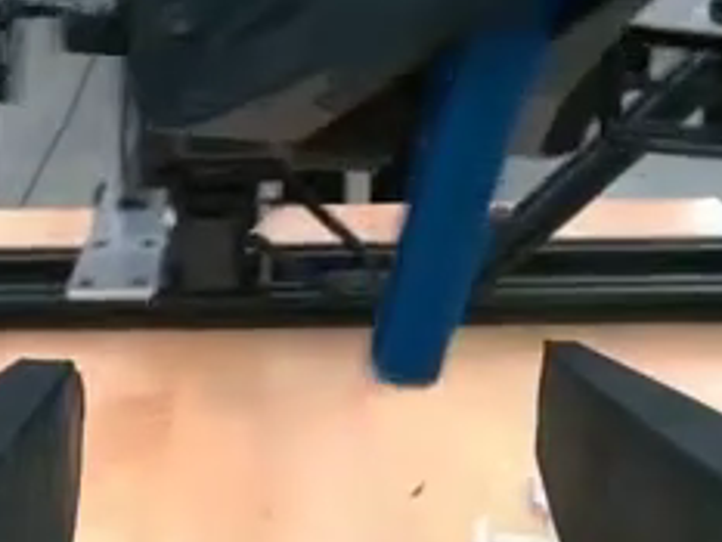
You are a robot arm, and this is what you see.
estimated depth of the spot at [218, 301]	56.6 cm
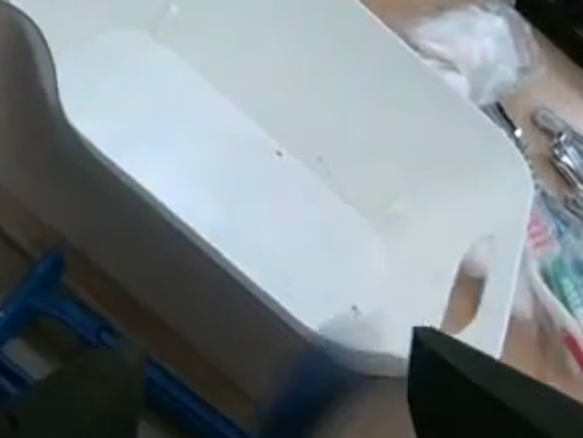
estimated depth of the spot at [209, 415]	21.7 cm
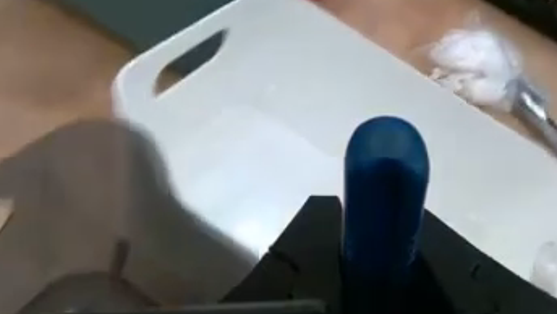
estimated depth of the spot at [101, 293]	22.7 cm
